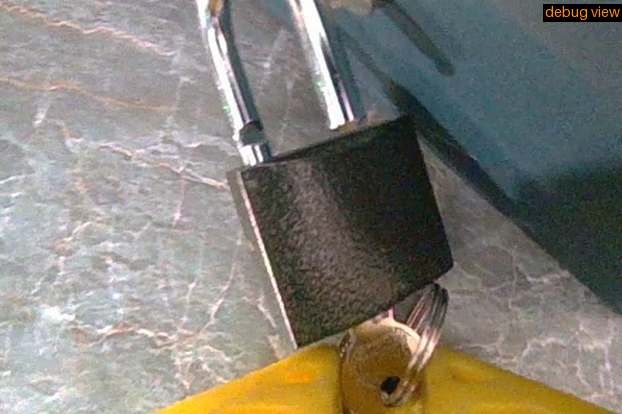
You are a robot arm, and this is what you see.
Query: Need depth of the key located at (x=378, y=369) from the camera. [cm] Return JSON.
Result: {"answer_cm": 8.6}
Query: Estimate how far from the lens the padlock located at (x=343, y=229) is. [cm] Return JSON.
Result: {"answer_cm": 7.6}
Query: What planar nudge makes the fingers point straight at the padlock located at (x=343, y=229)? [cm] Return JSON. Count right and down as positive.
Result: {"right_cm": -0.6, "down_cm": -3.1}
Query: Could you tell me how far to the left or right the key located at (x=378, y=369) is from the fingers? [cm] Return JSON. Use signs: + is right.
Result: {"right_cm": -0.1}
